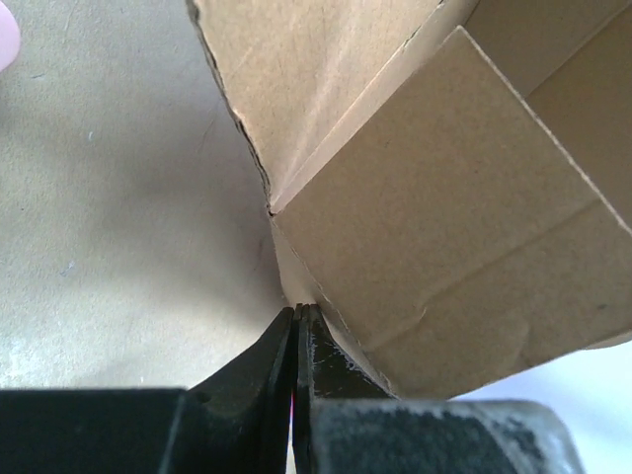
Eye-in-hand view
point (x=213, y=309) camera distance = 11 in
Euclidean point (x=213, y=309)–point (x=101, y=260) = 4 in
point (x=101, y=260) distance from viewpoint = 8 in
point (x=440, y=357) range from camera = 4 in
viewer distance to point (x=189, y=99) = 10 in
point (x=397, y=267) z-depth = 4 in
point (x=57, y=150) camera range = 7 in
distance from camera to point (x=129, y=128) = 8 in
